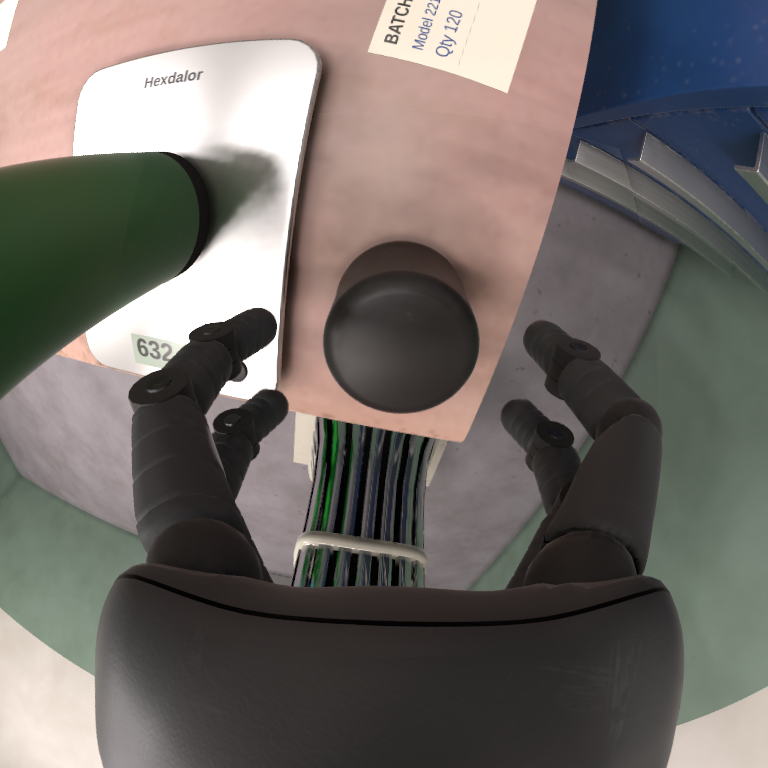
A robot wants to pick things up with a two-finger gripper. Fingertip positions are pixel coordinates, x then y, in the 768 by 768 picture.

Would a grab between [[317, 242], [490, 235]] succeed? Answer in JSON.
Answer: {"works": false, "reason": "slips"}

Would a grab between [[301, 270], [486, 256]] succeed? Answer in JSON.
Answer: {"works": false, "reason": "slips"}

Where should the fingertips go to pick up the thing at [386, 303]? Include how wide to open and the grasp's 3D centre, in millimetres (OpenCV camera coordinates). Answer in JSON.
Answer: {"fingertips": [[312, 322], [490, 323]], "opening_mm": 89, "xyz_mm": [8, -30, 168]}

